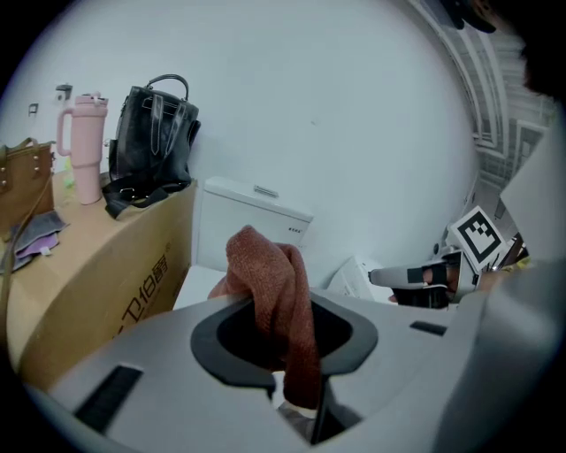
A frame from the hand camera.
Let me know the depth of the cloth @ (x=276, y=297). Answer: Approx. 7.5 centimetres.
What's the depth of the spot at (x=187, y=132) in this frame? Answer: Approx. 33.1 centimetres.
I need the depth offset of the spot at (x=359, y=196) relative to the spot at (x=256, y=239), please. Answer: Approx. 58.6 centimetres.
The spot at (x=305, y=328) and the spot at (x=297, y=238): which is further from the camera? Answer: The spot at (x=297, y=238).
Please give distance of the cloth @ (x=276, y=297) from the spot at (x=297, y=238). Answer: Approx. 39.1 centimetres.
